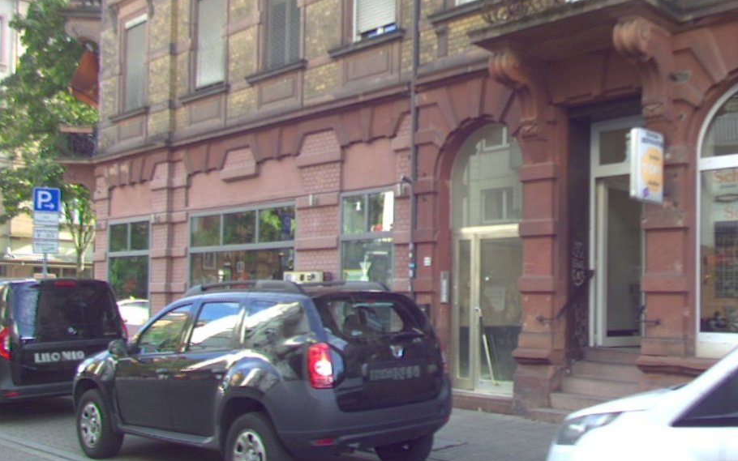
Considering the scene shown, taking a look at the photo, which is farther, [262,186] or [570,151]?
[262,186]

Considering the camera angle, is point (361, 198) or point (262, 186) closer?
point (361, 198)

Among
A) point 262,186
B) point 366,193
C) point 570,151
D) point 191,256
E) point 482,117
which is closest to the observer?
point 570,151

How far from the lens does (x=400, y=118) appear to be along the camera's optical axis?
1215 cm

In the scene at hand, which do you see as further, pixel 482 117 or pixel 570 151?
pixel 482 117

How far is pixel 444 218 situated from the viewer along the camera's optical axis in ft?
37.4

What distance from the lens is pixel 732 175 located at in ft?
29.3

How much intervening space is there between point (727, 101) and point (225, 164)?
9.67 metres

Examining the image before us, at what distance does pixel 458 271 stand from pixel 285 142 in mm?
4489

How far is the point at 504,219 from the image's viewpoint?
12.4 m

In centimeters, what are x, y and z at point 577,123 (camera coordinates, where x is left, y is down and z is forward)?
(-264, -132, 1013)

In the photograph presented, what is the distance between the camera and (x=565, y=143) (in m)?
9.98

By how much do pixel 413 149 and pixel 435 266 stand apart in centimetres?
171

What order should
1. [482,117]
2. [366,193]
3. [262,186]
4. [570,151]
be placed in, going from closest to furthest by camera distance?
[570,151] < [482,117] < [366,193] < [262,186]

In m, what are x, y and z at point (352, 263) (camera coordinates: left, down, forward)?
(0.25, 0.51, 12.88)

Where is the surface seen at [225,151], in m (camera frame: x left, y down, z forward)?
(2.65, -1.42, 15.62)

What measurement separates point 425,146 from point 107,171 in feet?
32.9

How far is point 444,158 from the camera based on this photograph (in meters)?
11.4

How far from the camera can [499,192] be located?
12365mm

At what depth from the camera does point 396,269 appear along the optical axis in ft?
39.2

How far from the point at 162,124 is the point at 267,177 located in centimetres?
384

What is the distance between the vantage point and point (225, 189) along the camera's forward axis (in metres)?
15.8

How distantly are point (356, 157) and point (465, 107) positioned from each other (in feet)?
8.08
